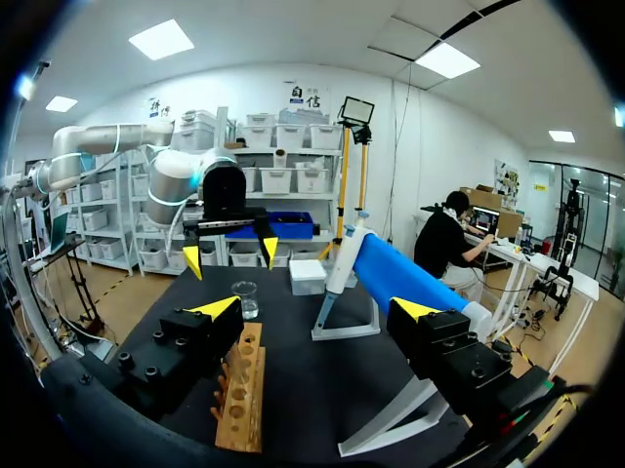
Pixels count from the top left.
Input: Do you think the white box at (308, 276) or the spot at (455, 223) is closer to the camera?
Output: the white box at (308, 276)
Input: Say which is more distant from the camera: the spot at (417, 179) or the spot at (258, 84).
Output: the spot at (417, 179)
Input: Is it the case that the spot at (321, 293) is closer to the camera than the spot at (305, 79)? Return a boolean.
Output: true
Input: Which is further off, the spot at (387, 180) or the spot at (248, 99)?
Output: the spot at (387, 180)
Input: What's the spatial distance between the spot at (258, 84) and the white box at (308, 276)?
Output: 8.1 feet
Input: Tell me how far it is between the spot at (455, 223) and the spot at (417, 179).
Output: 4.8 feet
